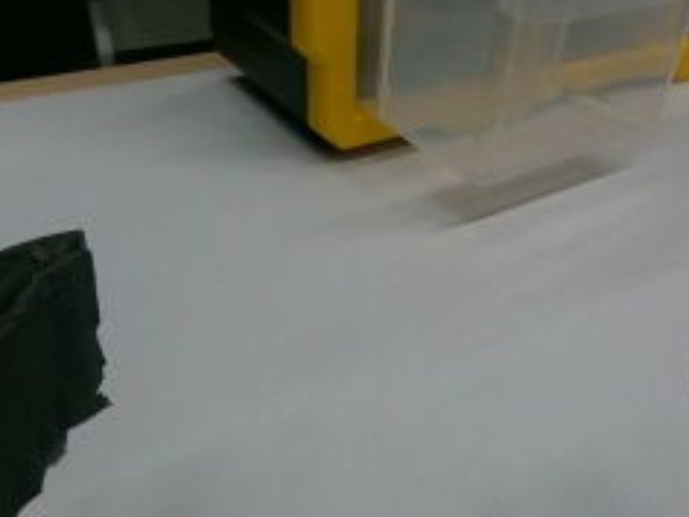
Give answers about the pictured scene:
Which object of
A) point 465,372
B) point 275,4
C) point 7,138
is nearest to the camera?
point 465,372

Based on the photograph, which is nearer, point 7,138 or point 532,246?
point 532,246

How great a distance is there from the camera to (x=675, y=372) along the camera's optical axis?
0.200m

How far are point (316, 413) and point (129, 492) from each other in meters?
0.054

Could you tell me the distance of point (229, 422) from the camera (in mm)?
182

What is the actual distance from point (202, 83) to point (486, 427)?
30.1cm

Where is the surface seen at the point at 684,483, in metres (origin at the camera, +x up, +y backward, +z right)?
(-0.059, -0.168, 0.089)

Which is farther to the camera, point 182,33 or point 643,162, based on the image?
point 182,33

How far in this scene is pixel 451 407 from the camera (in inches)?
7.39

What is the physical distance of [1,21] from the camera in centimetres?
149.4

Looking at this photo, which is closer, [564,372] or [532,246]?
[564,372]

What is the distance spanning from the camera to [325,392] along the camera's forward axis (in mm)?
192

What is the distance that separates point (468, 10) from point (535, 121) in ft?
0.174

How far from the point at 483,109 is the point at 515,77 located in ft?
0.054

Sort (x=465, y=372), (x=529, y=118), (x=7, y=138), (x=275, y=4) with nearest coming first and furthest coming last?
(x=465, y=372) → (x=529, y=118) → (x=275, y=4) → (x=7, y=138)

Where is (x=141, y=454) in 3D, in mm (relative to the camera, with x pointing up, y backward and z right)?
(-53, -173, -55)

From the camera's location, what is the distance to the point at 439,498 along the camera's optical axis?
16.3 centimetres

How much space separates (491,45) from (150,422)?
0.166 meters

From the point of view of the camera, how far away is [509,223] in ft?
0.889

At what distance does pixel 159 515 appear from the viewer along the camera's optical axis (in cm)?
15.8

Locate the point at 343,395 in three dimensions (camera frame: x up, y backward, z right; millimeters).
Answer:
(-41, -190, 0)

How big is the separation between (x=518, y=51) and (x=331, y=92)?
3.77 inches

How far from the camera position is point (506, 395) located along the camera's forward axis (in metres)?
0.192
